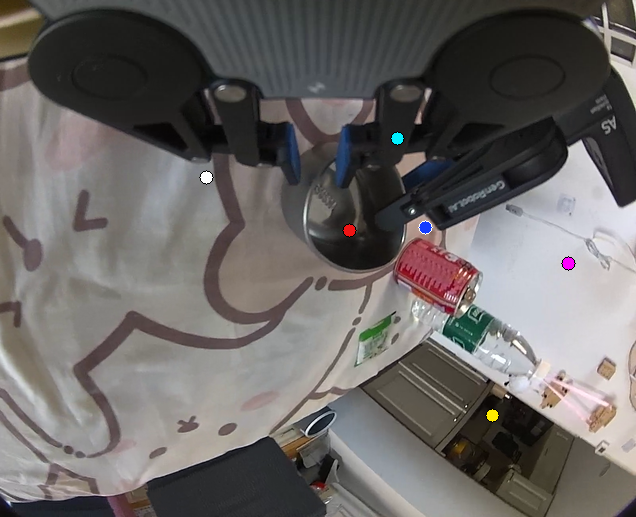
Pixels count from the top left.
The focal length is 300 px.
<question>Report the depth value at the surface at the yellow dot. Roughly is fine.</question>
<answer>about 224 cm</answer>
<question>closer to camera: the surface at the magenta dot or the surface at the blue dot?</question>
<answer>the surface at the blue dot</answer>
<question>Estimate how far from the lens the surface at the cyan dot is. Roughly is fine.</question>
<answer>about 8 cm</answer>
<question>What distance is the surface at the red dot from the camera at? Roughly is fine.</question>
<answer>about 22 cm</answer>
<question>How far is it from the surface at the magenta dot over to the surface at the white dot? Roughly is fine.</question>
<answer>about 93 cm</answer>
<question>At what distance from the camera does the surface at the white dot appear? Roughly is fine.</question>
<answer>about 17 cm</answer>
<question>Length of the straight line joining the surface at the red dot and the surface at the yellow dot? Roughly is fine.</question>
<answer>about 316 cm</answer>
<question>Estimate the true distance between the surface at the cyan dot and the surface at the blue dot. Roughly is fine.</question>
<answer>about 30 cm</answer>
